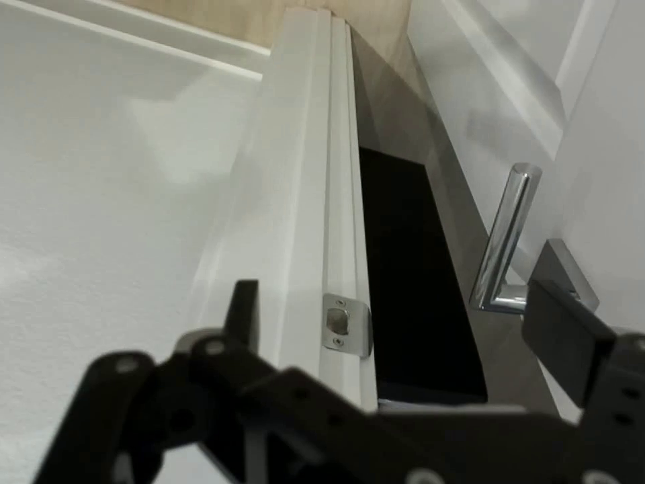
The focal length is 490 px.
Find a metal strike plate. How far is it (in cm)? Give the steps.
Position in the image: (346, 330)
Endpoints: (322, 324), (371, 326)
Span in the image = √((371 - 322)² + (326 - 324)²) = 49 px
Physical span ≈ 3.8 cm
Depth = focal length · physical span / span in the image = 490 · 3.8 / 49 = 38.0 cm
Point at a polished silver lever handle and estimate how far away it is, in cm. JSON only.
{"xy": [498, 296], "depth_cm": 35.4}
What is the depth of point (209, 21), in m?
1.045
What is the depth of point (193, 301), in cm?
35.9
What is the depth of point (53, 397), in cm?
41.2
